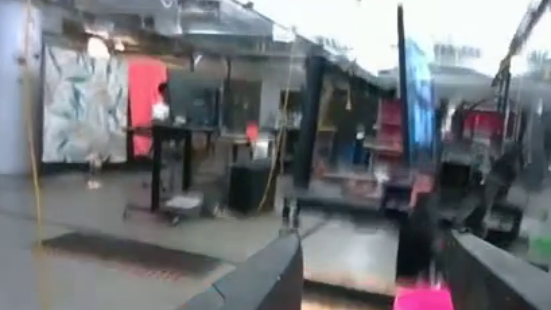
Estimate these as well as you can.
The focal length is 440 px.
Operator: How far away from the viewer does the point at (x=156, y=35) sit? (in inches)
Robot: 227.5 in
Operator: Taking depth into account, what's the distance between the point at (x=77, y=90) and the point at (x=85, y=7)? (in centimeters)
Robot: 103.7 cm
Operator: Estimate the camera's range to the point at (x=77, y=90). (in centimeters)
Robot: 599.0 cm
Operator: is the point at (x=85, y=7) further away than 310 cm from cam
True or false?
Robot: True
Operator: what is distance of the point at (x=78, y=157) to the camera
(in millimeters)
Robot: 6068 mm
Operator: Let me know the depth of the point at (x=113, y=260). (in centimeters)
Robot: 344.2 cm
